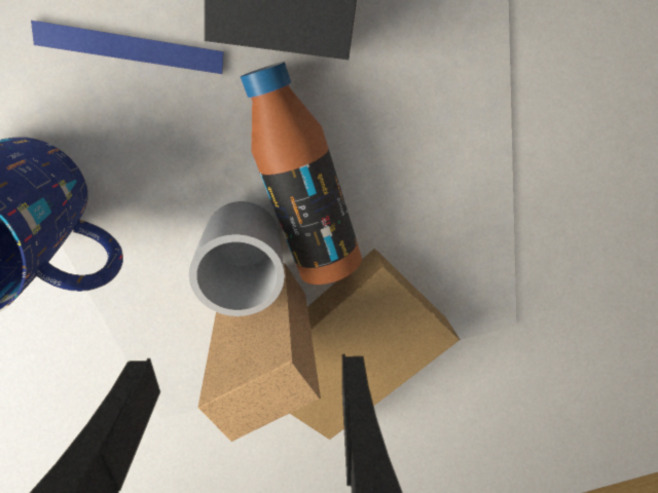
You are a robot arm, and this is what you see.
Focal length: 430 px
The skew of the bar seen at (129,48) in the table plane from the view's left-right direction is 9°.
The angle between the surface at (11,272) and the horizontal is 87°.
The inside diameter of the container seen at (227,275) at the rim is 2 inches.
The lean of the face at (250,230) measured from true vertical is 1°.
